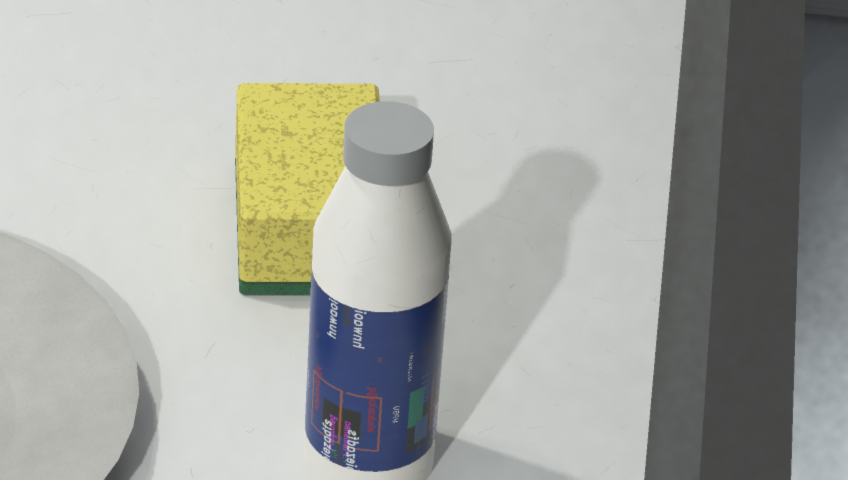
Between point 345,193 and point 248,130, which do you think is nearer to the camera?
point 345,193

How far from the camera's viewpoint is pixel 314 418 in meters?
1.034

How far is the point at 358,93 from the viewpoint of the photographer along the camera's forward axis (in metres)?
1.170

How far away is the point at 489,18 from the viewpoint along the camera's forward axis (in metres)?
1.290

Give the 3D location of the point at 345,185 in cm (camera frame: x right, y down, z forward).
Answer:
(-2.6, -1.8, 97.7)

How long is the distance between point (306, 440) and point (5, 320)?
132 millimetres

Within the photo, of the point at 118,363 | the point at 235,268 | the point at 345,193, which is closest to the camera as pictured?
the point at 345,193

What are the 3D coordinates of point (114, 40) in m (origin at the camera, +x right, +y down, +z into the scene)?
(-0.134, -0.087, 1.260)

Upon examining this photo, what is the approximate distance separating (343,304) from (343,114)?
7.20 inches

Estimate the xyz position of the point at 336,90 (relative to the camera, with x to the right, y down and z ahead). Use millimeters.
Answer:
(-35, -60, 1171)

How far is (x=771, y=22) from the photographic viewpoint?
2.544ft

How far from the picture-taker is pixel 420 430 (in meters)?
1.032

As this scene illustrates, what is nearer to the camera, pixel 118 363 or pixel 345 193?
pixel 345 193

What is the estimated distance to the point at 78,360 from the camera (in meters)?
1.075

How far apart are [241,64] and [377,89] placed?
0.098 metres

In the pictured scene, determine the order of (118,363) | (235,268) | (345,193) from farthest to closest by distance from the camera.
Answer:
(235,268), (118,363), (345,193)

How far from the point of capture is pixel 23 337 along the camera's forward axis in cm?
108.9

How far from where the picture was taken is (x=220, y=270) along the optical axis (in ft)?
3.744

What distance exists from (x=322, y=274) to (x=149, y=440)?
114 millimetres

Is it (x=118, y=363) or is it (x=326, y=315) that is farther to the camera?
(x=118, y=363)

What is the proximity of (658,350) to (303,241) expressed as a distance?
144mm

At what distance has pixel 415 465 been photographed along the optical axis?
1.041 meters

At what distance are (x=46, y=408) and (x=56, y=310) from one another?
0.049 m
